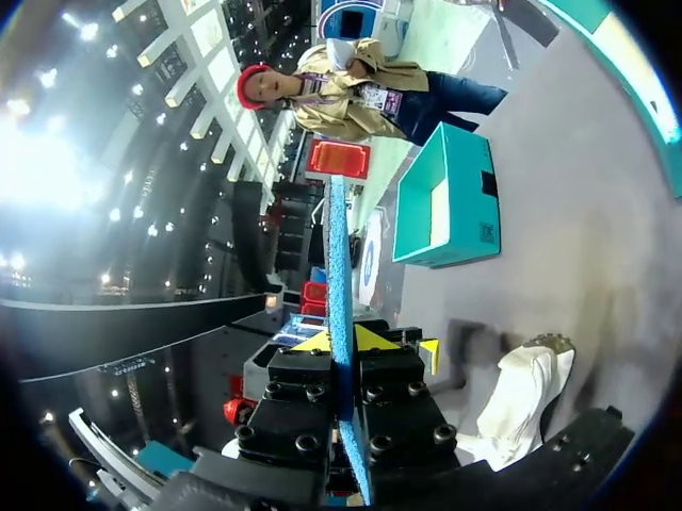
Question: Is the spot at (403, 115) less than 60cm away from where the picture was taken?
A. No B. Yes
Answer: A

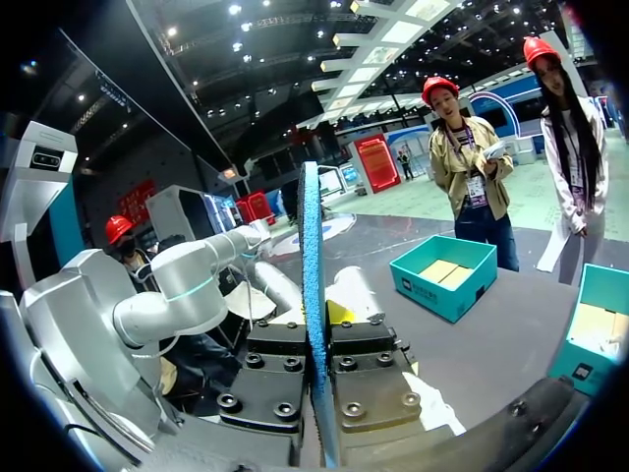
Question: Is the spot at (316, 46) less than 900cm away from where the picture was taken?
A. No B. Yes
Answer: B

